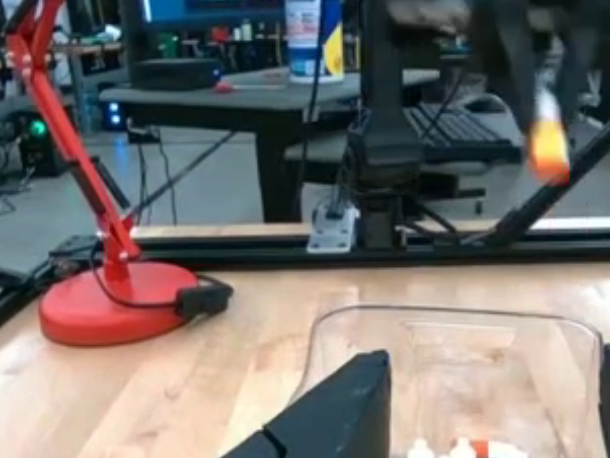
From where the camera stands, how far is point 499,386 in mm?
496

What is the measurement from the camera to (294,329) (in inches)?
24.35

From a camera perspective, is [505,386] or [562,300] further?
[562,300]

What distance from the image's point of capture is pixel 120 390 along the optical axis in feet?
1.78

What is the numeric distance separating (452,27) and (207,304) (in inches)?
15.24

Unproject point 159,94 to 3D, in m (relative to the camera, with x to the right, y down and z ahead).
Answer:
(-0.252, -0.240, 1.247)

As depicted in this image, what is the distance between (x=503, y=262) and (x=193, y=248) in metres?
0.36

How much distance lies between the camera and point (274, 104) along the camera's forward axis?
44.33 inches

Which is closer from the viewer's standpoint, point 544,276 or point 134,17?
point 544,276

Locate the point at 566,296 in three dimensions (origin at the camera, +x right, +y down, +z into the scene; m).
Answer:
(0.268, 0.070, 0.638)

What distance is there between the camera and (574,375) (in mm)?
497

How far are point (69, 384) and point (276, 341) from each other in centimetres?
16.6

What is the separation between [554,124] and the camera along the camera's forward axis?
28.7 centimetres

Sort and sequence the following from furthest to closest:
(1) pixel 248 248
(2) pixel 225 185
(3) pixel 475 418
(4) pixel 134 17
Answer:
(2) pixel 225 185 > (4) pixel 134 17 > (1) pixel 248 248 > (3) pixel 475 418

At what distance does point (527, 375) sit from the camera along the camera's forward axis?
505 mm

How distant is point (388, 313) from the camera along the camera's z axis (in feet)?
2.09

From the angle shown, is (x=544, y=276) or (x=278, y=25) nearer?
(x=544, y=276)

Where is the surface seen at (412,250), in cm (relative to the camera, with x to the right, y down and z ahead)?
(12.4, 2.4, 74.4)

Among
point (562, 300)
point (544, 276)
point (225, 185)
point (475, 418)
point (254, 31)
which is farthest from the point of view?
point (225, 185)

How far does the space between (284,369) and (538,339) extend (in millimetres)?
224

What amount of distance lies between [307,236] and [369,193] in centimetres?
10.0

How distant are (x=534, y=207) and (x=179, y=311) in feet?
1.32

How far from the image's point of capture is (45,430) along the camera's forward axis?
1.638 ft
